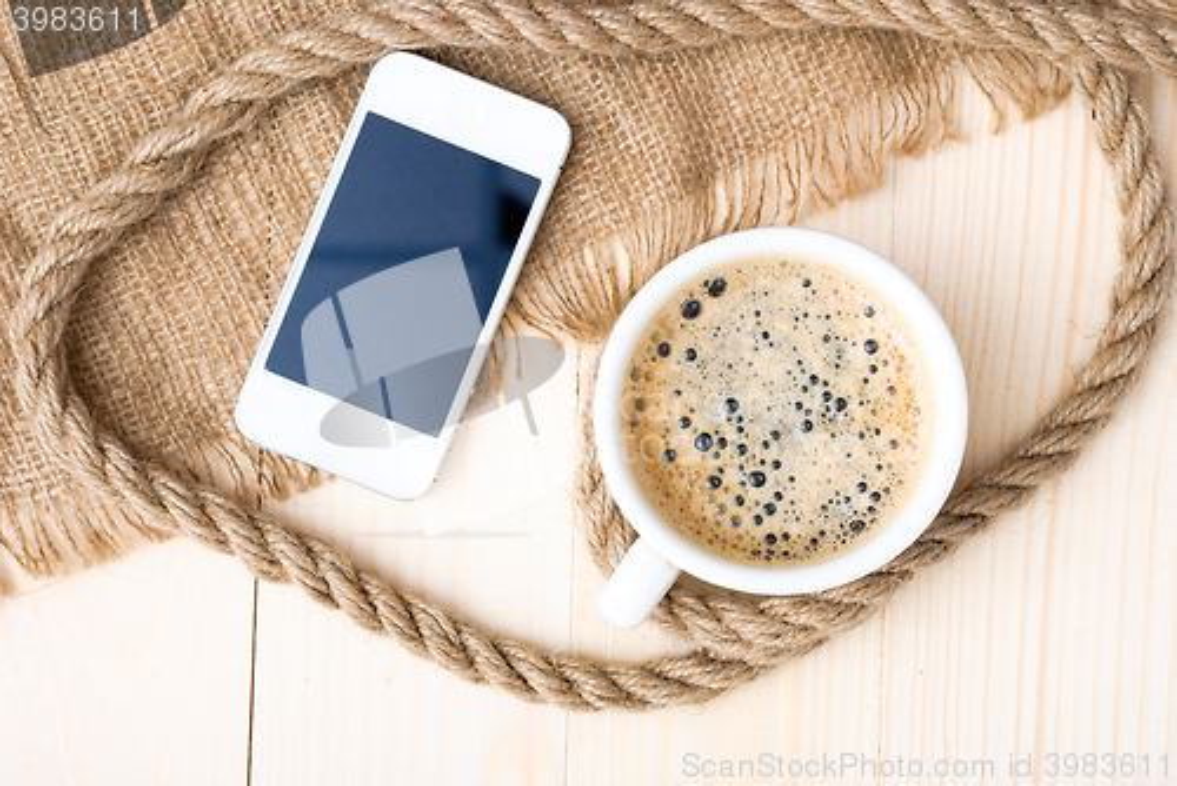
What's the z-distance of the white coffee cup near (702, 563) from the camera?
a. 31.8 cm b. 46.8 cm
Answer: a.
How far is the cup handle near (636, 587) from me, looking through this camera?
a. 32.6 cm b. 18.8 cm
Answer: a.
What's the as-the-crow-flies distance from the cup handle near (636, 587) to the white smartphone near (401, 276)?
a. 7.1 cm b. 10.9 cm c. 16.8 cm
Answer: b.
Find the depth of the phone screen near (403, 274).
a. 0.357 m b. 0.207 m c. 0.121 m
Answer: a.
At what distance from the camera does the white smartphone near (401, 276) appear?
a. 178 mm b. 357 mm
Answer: b.
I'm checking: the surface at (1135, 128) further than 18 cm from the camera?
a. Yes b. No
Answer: a.
